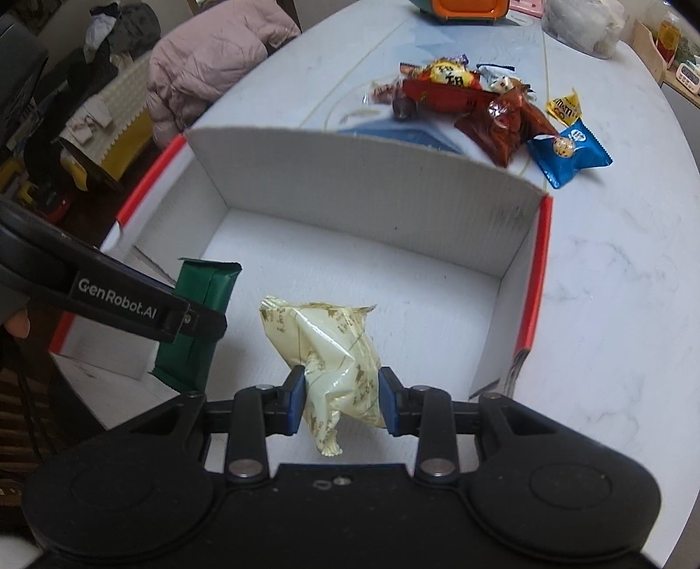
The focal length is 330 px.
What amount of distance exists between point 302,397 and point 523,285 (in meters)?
0.121

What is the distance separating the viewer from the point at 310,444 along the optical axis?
0.222m

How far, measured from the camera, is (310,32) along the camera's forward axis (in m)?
0.505

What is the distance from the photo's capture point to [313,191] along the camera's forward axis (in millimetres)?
250

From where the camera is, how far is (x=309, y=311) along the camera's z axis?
143 mm

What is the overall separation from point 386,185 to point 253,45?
0.939 metres

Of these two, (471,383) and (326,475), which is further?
(471,383)

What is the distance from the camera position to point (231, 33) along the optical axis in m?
0.736

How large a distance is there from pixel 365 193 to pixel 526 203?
0.371ft

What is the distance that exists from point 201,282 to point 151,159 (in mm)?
1845

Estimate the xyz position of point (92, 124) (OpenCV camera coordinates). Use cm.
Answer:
(-127.0, -87.9, 109.0)

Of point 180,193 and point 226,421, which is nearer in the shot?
point 226,421

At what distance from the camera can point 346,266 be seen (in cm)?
27.2

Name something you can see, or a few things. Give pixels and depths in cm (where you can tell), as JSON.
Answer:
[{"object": "clear bag", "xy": [582, 26]}, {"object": "pale yellow snack bag", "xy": [332, 350], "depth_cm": 13.6}, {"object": "pink jacket", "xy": [210, 65], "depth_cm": 74.7}, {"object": "green pack", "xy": [192, 359], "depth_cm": 18.3}]

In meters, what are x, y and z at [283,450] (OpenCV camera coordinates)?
(-0.045, 0.113, 0.222)

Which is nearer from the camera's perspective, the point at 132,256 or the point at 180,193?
the point at 132,256

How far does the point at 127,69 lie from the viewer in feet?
3.798

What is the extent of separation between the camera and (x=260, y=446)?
0.065 meters
